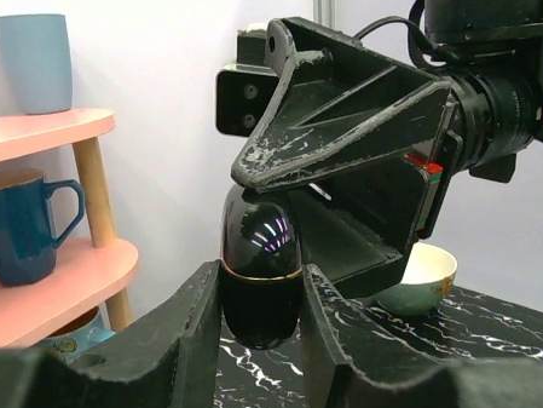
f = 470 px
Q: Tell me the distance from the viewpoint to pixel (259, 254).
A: Approximately 12.2 cm.
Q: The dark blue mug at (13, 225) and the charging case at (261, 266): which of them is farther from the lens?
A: The dark blue mug.
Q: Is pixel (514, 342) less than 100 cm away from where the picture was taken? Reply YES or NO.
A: YES.
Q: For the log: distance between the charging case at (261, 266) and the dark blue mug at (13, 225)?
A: Approximately 42.5 cm.
